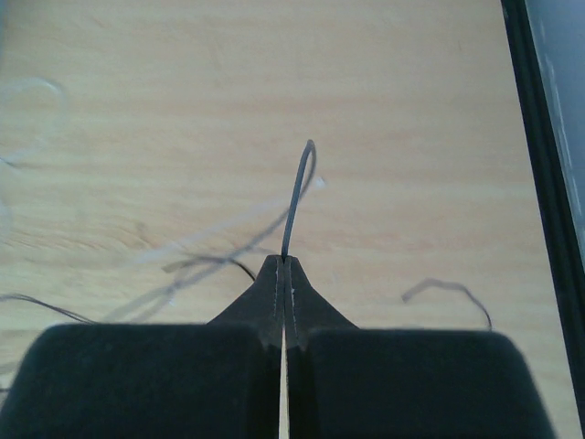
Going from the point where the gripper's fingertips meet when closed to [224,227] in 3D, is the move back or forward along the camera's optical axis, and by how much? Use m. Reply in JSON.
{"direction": "forward", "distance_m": 0.249}

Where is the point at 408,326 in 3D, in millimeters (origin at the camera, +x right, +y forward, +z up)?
(117, 370, -108)

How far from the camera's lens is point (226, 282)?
38.2cm

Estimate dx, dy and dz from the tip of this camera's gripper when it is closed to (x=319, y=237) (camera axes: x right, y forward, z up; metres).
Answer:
(0.033, 0.245, 0.001)

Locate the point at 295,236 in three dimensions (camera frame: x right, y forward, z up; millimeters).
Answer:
(1, 395, -16)

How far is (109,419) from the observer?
29 millimetres

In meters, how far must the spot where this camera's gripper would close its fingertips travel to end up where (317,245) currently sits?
0.245

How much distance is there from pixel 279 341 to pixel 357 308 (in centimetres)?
32.5

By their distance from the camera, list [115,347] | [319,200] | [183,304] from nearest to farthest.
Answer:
[115,347]
[183,304]
[319,200]

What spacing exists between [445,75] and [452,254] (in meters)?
0.226

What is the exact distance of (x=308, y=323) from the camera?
80 mm

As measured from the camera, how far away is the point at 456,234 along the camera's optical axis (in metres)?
0.393

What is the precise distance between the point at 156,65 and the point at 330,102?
8.85 inches

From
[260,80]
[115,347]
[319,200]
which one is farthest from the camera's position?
[260,80]

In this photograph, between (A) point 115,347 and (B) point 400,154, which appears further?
(B) point 400,154

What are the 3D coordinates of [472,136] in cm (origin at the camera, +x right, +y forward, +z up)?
(21.1, 42.4, 10.1)

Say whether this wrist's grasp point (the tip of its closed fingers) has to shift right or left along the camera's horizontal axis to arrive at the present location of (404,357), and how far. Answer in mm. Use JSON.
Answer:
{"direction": "right", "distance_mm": 16}

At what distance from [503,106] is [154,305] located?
0.466 m

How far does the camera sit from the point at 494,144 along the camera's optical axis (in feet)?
1.381

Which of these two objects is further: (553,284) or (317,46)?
(317,46)

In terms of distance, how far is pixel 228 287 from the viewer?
1.250ft

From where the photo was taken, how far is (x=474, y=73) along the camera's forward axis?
44.5 centimetres

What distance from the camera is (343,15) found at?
0.469 meters

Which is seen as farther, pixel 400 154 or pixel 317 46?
pixel 317 46

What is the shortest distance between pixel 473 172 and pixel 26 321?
516 millimetres

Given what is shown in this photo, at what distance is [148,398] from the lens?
0.030m

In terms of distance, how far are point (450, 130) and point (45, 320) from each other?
0.498m
